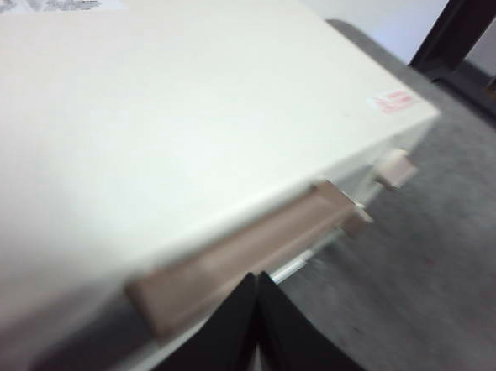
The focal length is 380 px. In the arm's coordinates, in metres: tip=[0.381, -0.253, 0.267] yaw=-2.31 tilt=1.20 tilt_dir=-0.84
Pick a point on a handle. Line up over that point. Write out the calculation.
Handle: at (244, 250)
Where the gripper would land: (240, 328)
Gap right in the picture ≈ 0.004 m
Gap up in the picture ≈ 0.045 m
Picture right, in the arm's axes = (cos(yaw), sin(yaw)) = (cos(-2.31), sin(-2.31)) = (-0.674, -0.739)
Picture up, in the arm's axes = (-sin(yaw), cos(yaw)) = (0.739, -0.674)
Move = gap right * picture right + gap up * picture up = 0.004 * (-0.674, -0.739) + 0.045 * (0.739, -0.674) = (0.031, -0.033) m
New position = tip + move = (0.381, -0.253) + (0.031, -0.033) = (0.412, -0.286) m
Distance to move = sqrt(0.031^2 + (-0.033)^2) = 0.045 m
Already lined up (within 0.02 m)? 0.045 >= 0.02, so no
